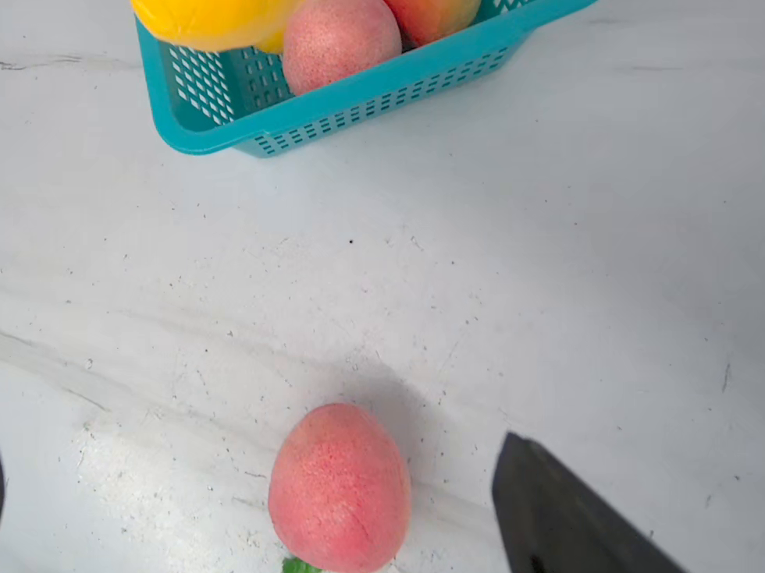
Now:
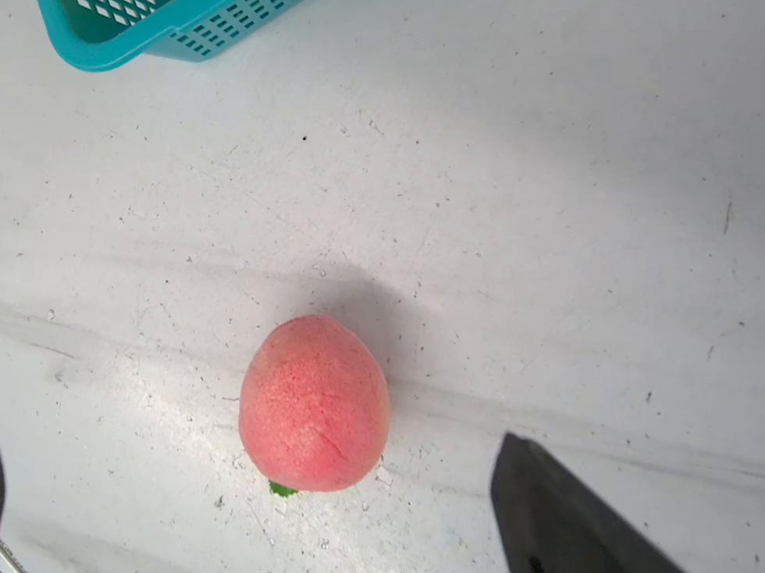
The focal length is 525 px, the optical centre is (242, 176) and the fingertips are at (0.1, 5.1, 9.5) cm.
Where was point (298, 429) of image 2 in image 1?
[332, 505]
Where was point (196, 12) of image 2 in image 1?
[281, 124]
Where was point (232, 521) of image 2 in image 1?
out of view
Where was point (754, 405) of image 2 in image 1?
[748, 558]
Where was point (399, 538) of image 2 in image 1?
out of view
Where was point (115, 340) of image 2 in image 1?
[147, 398]
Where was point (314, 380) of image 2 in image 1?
[350, 461]
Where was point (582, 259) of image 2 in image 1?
[595, 394]
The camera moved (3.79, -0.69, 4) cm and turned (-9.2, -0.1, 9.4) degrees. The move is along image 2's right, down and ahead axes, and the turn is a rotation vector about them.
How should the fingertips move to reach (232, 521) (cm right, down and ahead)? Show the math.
In image 1: out of view, so can't triangulate
Depth ≈ 29.6 cm
Right of the camera ≈ -0.6 cm
Down from the camera ≈ 18.2 cm
From the fingertips = (right, down, depth) - fingertips = (-0.6, 18.2, 29.6) - (0.1, 5.1, 9.5) = (-0.7, 13.1, 20.1) cm
Between the fingers? no
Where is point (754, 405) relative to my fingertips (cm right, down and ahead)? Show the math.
In image 1: (748, 558)
Lens distortion: small, but non-square pixels can throw off triangulation
Depth ≈ 22.7 cm
Right of the camera ≈ 22.2 cm
Down from the camera ≈ 9.3 cm
From the fingertips = (right, down, depth) - fingertips = (22.2, 9.3, 22.7) - (0.1, 5.1, 9.5) = (22.1, 4.2, 13.2) cm
Between the fingers? no
